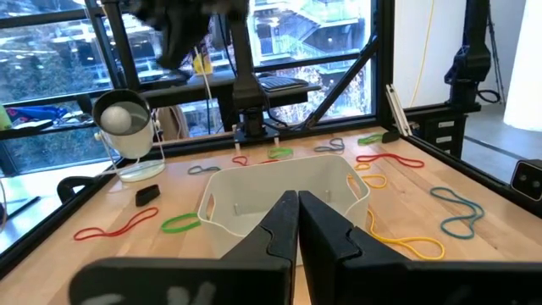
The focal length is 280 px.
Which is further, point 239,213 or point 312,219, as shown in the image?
point 239,213

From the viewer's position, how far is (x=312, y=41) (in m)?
2.662

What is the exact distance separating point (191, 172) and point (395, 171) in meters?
0.436

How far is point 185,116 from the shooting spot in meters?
2.255

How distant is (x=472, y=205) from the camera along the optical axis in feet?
1.255

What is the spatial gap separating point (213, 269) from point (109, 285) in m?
0.015

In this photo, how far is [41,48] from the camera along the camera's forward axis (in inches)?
99.28

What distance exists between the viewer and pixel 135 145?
63.8 centimetres

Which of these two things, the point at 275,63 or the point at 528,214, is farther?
the point at 275,63

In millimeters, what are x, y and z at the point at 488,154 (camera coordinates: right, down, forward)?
(1607, -10, 2029)

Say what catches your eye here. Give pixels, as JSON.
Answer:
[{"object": "bin", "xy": [276, 196]}]

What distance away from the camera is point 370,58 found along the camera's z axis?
2.281 feet

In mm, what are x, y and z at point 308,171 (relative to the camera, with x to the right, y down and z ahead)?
(53, 23, 415)

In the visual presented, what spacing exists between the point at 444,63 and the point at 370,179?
2.215 meters

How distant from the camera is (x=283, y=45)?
2.639 meters

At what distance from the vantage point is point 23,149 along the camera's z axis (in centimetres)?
293.8

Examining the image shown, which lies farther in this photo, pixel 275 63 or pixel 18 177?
pixel 18 177

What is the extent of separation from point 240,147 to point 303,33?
223.9cm
